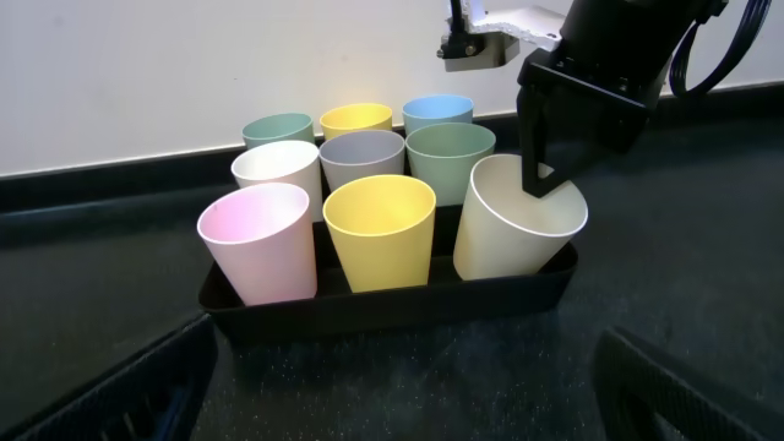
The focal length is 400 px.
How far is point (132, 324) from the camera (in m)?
0.322
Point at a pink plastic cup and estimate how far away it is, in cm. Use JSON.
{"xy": [257, 239], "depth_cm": 24.7}
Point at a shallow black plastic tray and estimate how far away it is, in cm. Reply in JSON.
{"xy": [368, 305], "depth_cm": 27.0}
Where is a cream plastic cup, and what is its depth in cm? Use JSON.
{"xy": [515, 227], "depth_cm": 23.6}
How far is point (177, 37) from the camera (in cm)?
41.7
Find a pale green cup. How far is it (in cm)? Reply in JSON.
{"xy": [450, 146], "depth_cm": 36.9}
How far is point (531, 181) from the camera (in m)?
0.264
